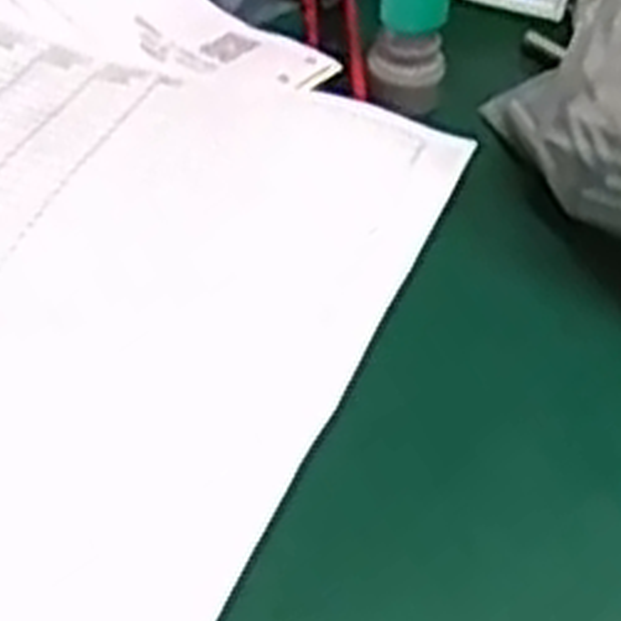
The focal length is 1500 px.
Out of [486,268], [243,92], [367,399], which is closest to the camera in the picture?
[367,399]

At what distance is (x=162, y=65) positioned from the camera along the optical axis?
48.5cm

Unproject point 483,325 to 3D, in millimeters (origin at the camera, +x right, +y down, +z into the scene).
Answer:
(47, 4, 407)

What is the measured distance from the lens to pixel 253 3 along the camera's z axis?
53.0cm

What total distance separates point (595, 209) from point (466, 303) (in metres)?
0.05

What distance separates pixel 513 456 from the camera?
1.235ft

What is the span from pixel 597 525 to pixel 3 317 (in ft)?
0.54

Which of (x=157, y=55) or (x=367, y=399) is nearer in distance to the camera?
(x=367, y=399)

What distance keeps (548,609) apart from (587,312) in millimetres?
102

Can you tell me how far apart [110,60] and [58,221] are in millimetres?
83

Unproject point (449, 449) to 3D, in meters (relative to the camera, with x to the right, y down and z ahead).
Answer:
(0.035, 0.034, 0.375)

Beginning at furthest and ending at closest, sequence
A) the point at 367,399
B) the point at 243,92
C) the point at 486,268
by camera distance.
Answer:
1. the point at 243,92
2. the point at 486,268
3. the point at 367,399

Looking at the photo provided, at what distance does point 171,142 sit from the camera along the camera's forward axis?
0.45 m

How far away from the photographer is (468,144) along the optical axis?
0.45 m

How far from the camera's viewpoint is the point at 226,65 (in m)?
0.49

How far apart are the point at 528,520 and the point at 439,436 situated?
31mm

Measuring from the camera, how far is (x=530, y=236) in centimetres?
43.8

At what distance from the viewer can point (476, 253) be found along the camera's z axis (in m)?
0.43

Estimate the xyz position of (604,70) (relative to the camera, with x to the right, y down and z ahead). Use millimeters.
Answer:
(81, -66, 408)

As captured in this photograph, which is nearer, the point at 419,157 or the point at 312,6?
the point at 419,157

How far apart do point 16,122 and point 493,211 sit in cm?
14.7

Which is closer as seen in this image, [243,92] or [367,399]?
[367,399]

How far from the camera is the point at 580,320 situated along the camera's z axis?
0.42 metres
